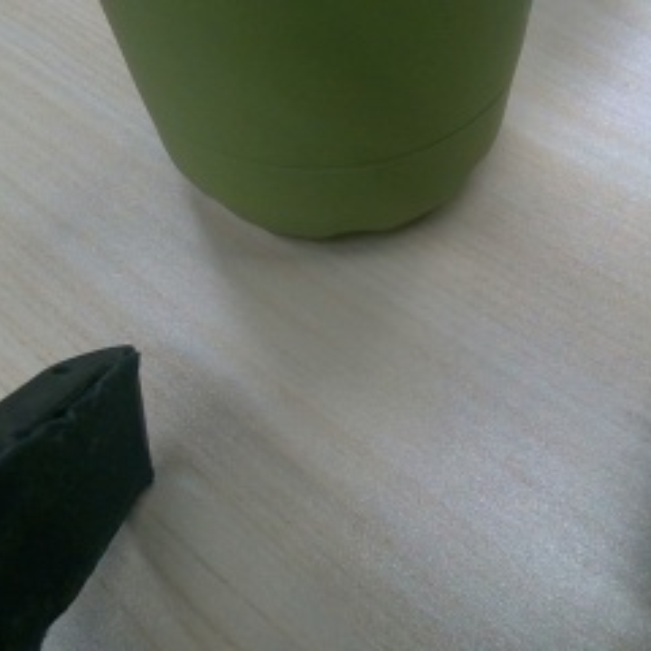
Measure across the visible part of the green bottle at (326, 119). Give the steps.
Physical size ≈ 5.8 cm
Endpoints: (155, 119), (500, 119)
Size in the image = 500 - 155 = 345 px
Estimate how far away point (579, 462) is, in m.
0.10
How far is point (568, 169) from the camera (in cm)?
12.6
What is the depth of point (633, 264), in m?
0.12
